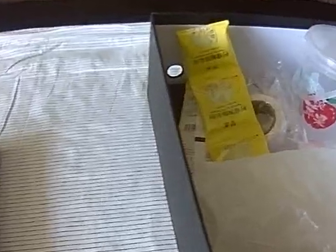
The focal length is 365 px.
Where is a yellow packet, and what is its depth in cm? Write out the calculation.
Position in the image: (224, 87)
Endpoints: (194, 100), (247, 85)
Size in pixels = sqrt((247 - 194)^2 + (100 - 85)^2) = 55 px
Real size ≈ 5.9 cm
Depth = focal length * real size / size in pixels = 365 * 5.9 / 55 = 39.2 cm
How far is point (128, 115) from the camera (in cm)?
42.0
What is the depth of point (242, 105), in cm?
38.1
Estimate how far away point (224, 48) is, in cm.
38.6
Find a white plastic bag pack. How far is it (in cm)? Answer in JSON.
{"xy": [312, 229], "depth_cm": 26.0}
